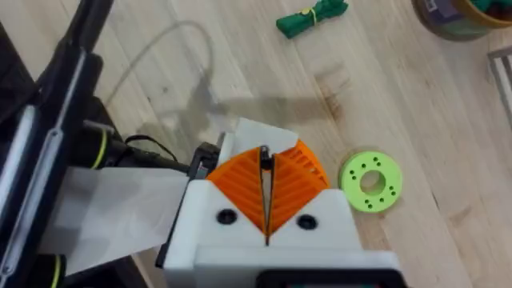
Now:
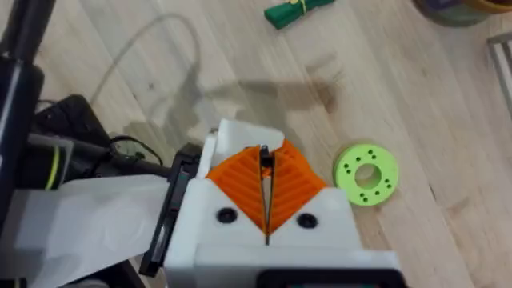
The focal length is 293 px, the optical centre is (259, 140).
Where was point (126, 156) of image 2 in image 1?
[145, 152]
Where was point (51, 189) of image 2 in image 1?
[96, 169]
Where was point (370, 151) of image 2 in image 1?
[375, 158]
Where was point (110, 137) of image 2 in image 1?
[124, 137]
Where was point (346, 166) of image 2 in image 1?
[351, 172]
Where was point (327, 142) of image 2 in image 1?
[334, 149]
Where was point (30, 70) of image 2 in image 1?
[91, 56]
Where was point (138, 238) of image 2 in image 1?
[159, 229]
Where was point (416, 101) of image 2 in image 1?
[420, 111]
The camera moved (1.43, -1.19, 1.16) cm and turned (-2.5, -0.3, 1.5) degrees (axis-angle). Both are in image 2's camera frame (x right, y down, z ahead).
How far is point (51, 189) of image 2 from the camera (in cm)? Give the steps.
Same point in image 1: (96, 169)
Lens distortion: small
Corrected for the turn = (96, 169) rotated by (2.5, 0.3, -1.5) degrees = (99, 160)
Shift in x = 99 - 51 = 48 px
Pixels from centre = 99 - 259 = -160 px
Depth = (focal length * move right - pixels from centre * move ahead) / shift = (293 * 1.43 - (-160) * 1.16) / 48 = (418.99 - (-185.6)) / 48 = 604.59 / 48 = 12.6 cm
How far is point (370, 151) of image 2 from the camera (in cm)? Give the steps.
Same point in image 1: (375, 158)
Lens distortion: small
Corrected for the turn = (375, 158) rotated by (2.5, 0.3, -1.5) degrees = (377, 142)
Shift in y = 142 - 151 = -9 px, too small to triangulate
Depth by eye ≈ 40.6 cm
